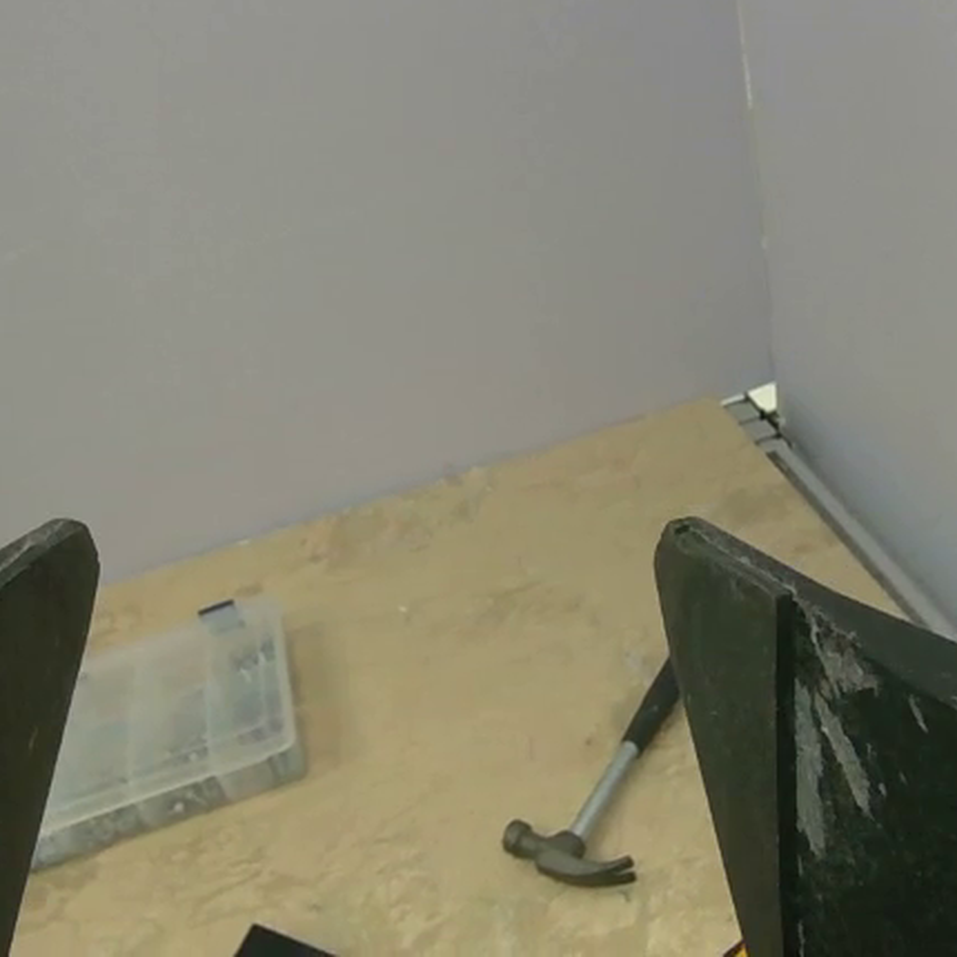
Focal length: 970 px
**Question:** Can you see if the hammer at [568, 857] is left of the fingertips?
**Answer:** No.

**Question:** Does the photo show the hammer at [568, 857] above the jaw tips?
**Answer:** No.

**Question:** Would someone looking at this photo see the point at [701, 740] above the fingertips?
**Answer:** No.

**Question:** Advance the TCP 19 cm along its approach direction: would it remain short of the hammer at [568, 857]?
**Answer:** No.

